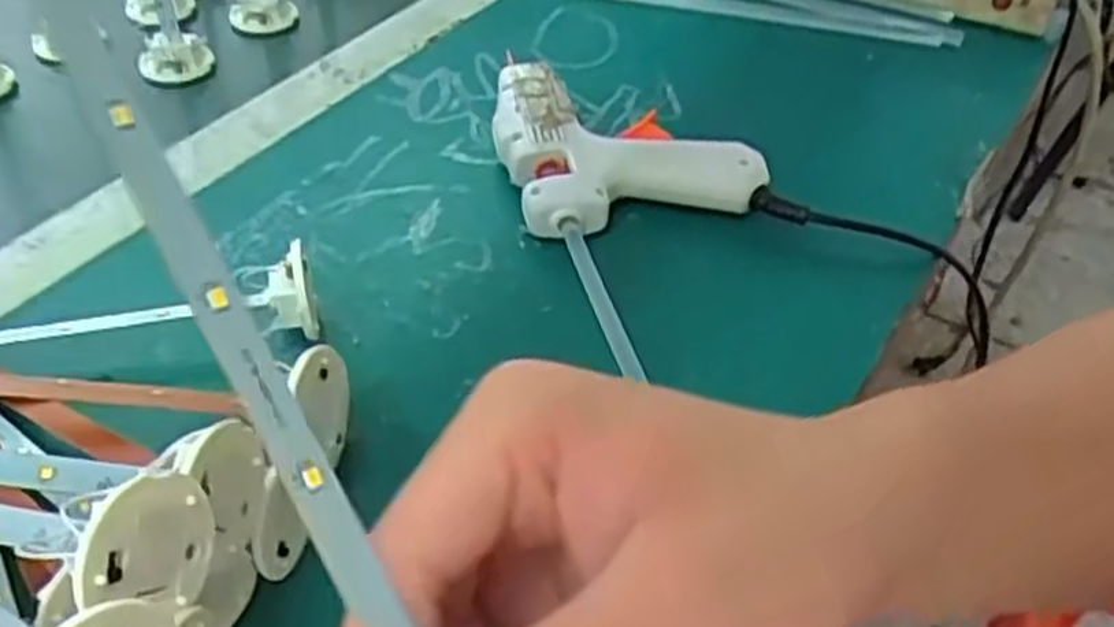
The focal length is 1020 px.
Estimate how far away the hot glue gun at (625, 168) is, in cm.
47.6
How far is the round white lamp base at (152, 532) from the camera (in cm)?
23.1
